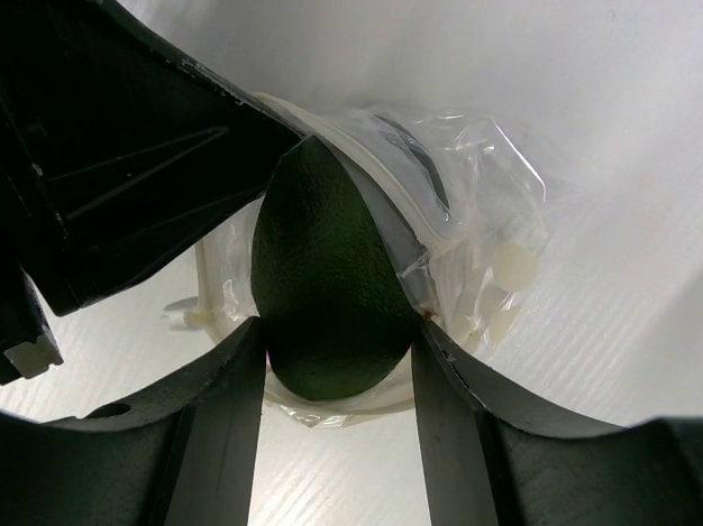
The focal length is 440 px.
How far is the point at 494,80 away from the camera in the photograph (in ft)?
0.490

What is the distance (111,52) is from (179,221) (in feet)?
0.141

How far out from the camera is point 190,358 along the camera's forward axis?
7.19 inches

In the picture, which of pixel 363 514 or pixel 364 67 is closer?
pixel 364 67

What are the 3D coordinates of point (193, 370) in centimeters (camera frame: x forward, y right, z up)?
(9.6, -3.5, -2.4)

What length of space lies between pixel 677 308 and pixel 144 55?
191mm

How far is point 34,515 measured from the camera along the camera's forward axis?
1.58 inches

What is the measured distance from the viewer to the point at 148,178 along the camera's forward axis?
0.104 m

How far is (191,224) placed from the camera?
0.119 meters

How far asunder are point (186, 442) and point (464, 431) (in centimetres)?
4.9

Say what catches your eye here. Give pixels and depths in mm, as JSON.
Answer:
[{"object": "zip-top bag", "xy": [486, 234], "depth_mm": 158}, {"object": "fake food", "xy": [323, 285], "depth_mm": 117}]

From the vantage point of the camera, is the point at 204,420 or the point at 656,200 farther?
the point at 656,200

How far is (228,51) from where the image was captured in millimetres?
153

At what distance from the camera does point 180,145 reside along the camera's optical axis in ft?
0.352

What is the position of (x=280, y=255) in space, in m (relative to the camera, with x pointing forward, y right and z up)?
(0.120, -0.019, 0.002)

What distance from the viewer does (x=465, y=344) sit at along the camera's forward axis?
6.38 inches

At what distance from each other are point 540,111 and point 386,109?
53 mm

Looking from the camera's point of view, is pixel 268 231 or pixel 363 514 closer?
pixel 268 231
